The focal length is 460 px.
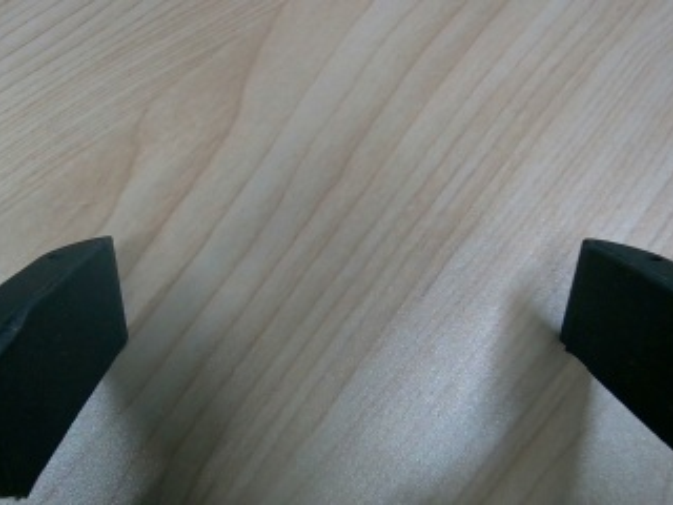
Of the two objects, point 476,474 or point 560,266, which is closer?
point 476,474

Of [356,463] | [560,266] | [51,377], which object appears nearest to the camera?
[51,377]

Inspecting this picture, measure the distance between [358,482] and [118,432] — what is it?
0.064 m

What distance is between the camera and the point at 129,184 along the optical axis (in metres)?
0.146

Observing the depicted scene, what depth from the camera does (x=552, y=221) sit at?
0.146m

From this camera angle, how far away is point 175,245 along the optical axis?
0.453ft

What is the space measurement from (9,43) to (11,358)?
0.168 metres

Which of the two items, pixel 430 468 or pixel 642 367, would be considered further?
pixel 430 468

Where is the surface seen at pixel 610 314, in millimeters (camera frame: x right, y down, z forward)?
(52, 12, 90)

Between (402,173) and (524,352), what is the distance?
0.213 feet

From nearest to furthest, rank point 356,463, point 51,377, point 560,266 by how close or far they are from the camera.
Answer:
1. point 51,377
2. point 356,463
3. point 560,266

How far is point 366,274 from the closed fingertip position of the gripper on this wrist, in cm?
2.6

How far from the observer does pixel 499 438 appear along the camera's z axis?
12.1 cm

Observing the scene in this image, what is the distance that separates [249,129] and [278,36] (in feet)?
0.149

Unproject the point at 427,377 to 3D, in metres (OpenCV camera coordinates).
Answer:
(0.025, 0.034, 0.126)

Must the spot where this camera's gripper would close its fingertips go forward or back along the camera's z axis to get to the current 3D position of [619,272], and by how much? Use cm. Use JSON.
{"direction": "back", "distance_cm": 2.4}

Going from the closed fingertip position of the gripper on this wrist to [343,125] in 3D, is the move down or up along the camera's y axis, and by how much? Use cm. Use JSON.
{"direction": "up", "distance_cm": 4.6}

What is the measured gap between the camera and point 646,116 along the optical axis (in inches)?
6.44

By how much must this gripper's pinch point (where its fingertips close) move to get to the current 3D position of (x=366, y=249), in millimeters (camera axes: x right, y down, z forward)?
(7, -3, 28)

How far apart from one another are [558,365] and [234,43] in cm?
15.6

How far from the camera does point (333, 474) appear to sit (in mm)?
116

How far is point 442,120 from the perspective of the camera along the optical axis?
0.525 ft

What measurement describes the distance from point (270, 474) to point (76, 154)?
120mm

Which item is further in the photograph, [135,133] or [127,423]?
[135,133]

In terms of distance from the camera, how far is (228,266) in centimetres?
13.6

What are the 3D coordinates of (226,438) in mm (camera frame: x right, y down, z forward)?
(-29, 49, 117)

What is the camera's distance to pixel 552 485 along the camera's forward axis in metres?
0.117
